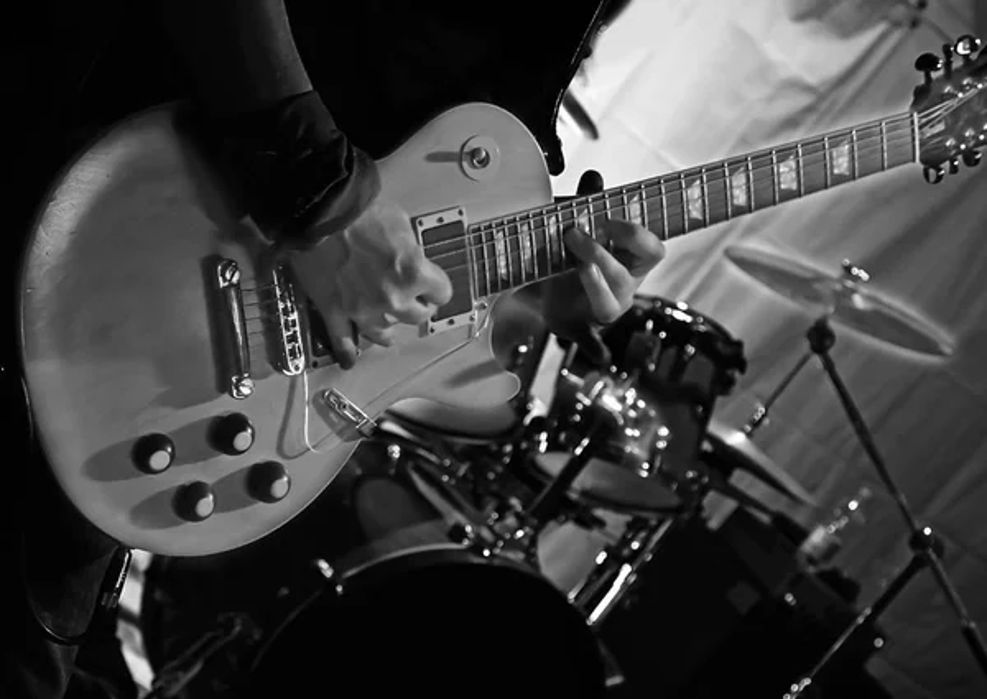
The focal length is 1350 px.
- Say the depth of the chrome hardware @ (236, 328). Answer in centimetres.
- Roughly 102.9cm
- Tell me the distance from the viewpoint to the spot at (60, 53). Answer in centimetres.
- Roughly 97.9cm
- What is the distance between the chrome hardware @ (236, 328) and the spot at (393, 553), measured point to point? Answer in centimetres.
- Roughly 34.9cm
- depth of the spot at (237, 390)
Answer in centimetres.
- Roughly 104.0cm
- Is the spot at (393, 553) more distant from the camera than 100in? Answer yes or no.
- No
